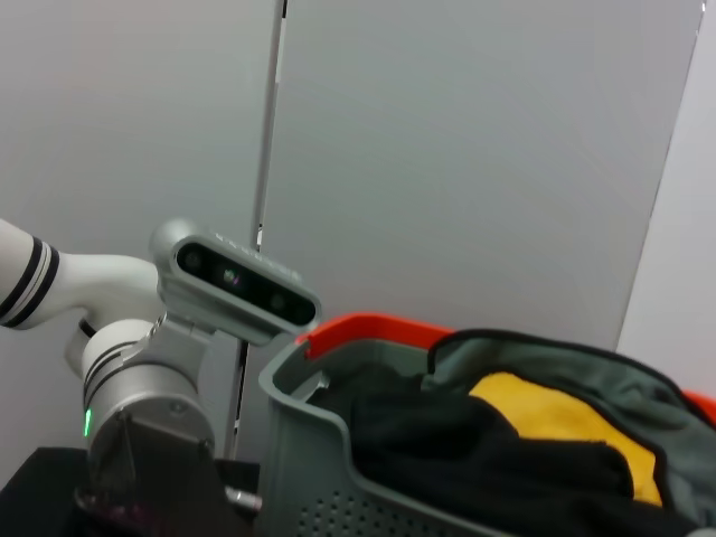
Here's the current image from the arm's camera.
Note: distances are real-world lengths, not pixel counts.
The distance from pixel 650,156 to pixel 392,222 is 0.266m.
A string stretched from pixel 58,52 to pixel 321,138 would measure 0.255m.
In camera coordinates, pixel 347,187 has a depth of 0.673m.
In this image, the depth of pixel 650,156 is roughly 0.684m.
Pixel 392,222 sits 0.683m from the camera.
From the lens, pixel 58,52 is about 0.638m away.
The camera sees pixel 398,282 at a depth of 0.697m.
